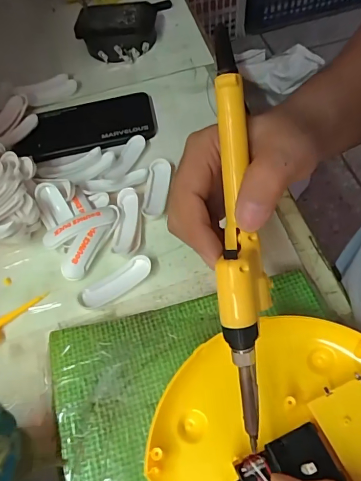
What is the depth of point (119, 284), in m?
0.339
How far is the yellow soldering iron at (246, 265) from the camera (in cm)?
21.7
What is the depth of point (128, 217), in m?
0.366
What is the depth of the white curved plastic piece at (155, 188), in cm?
39.3
